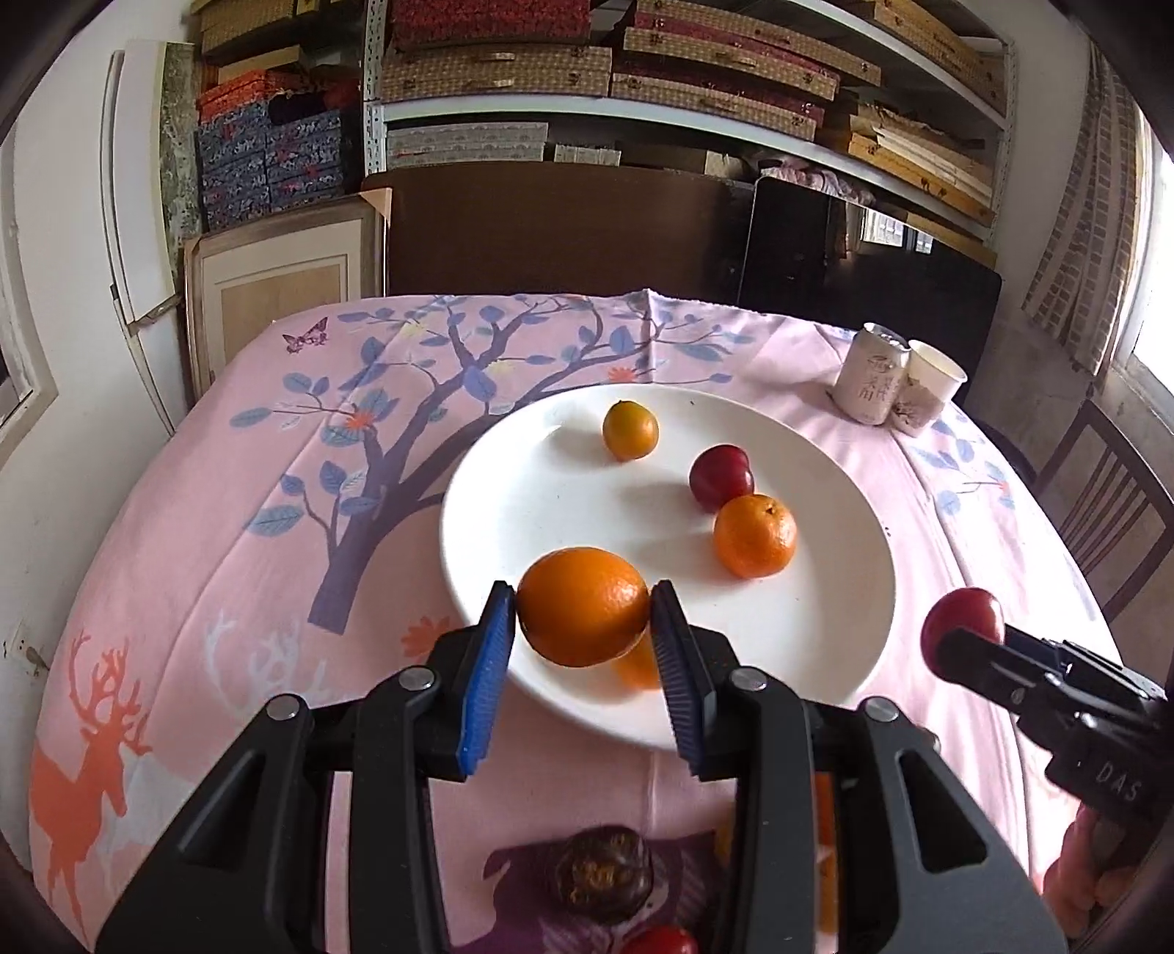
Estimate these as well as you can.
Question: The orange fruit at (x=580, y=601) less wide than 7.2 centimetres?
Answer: Yes

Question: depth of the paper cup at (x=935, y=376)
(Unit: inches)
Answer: 12.8 inches.

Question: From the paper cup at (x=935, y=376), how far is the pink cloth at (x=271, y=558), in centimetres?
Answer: I get 55.4 centimetres.

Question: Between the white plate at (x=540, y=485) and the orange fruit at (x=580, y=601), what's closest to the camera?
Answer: Looks like the orange fruit.

